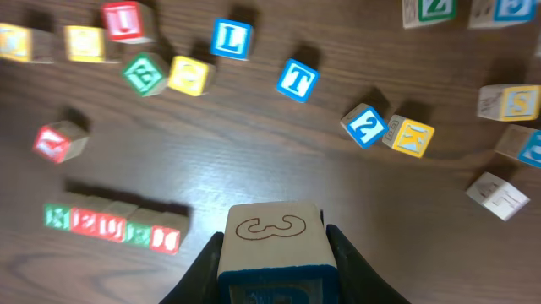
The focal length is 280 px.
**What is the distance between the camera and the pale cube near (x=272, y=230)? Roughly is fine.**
0.08 m

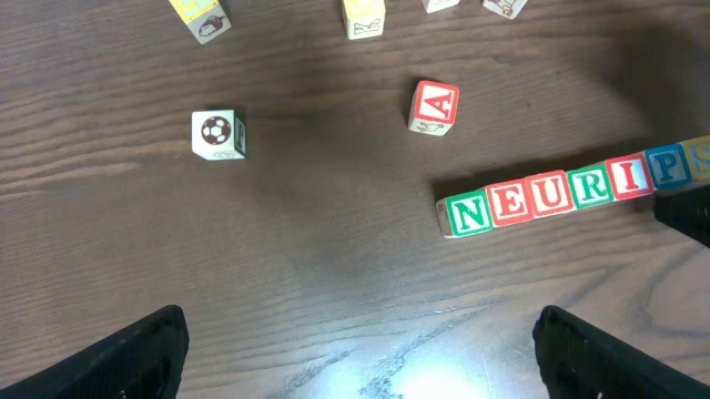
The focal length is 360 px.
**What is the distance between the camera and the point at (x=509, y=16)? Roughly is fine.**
0.30 m

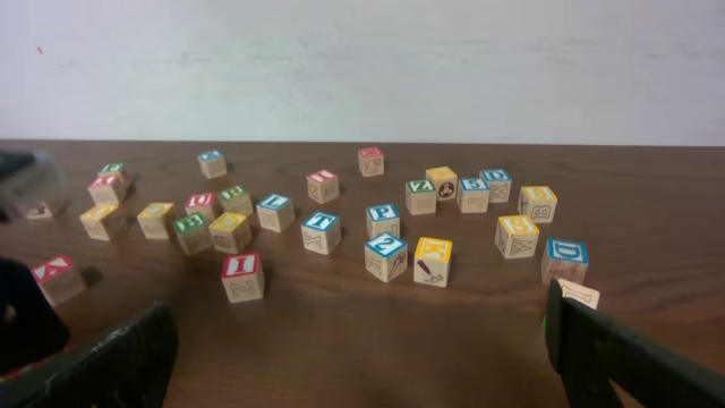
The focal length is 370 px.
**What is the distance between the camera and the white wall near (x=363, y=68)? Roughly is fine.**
0.57 m

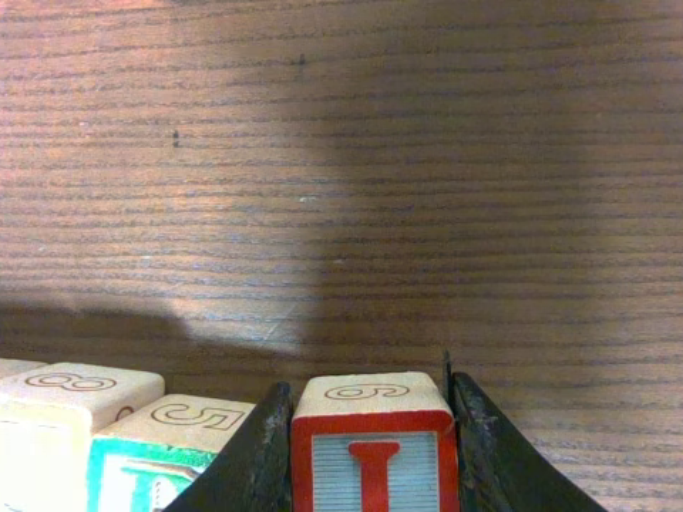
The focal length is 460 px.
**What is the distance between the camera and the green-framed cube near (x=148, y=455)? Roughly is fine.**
0.09 m

